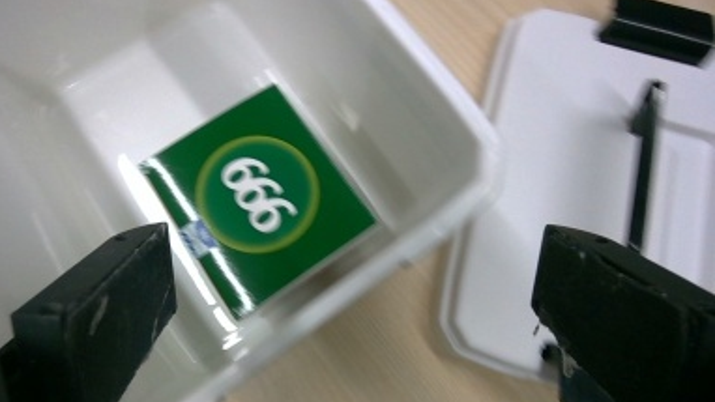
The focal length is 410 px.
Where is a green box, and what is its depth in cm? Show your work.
Location: (255, 217)
Edges: (207, 123), (307, 270)
Span in pixels = √((307 − 207)² + (270 − 123)²) = 178 px
Physical span ≈ 11.3 cm
Depth = focal length × physical span / span in pixels = 410 × 11.3 / 178 = 26.0 cm
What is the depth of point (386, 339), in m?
0.24
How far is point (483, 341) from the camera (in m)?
0.22
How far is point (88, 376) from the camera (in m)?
0.06
